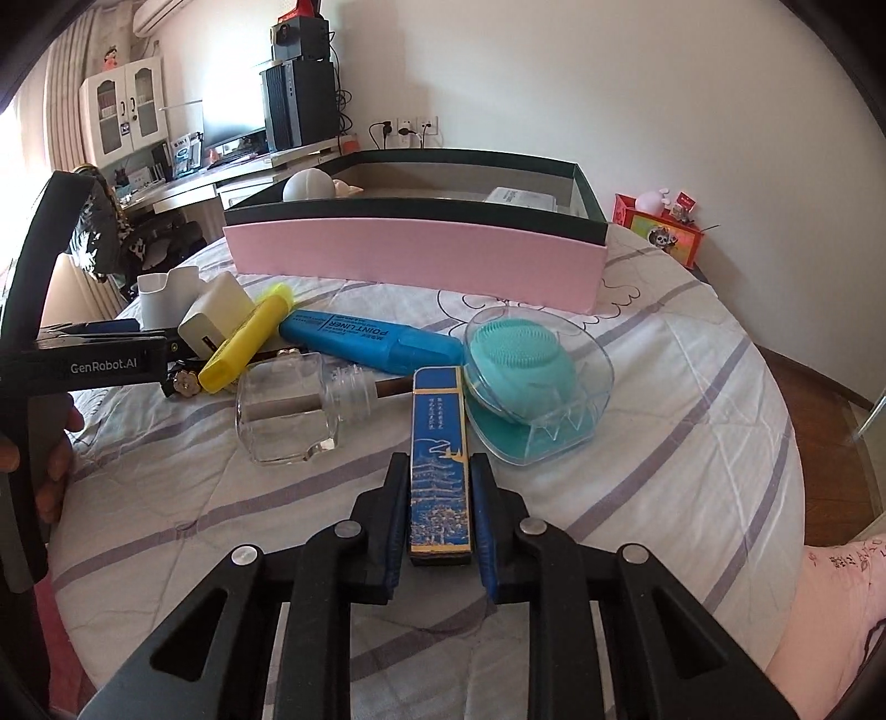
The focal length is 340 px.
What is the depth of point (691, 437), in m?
0.124
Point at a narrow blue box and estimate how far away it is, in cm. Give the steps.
Position in the image: (441, 443)
Opposite edges: (410, 465), (467, 463)
Span in the image = √((467 − 410)² + (465 − 463)²) = 57 px
Physical span ≈ 1.8 cm
Depth = focal length × physical span / span in the image = 340 × 1.8 / 57 = 10.7 cm
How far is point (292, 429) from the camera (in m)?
0.129
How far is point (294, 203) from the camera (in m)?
0.197
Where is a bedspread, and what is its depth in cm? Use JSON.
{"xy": [693, 388], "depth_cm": 14.5}
